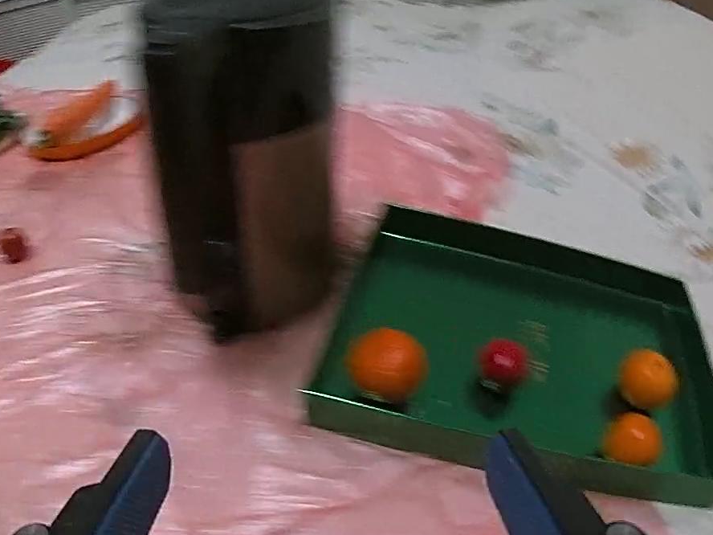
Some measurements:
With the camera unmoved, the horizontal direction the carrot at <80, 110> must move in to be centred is right.
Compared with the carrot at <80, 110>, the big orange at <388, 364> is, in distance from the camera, closer.
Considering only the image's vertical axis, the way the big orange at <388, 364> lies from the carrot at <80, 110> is down.
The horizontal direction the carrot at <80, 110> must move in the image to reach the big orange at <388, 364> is right.
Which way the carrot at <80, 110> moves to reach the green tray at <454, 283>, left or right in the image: right.
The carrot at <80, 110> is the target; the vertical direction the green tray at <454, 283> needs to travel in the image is up.
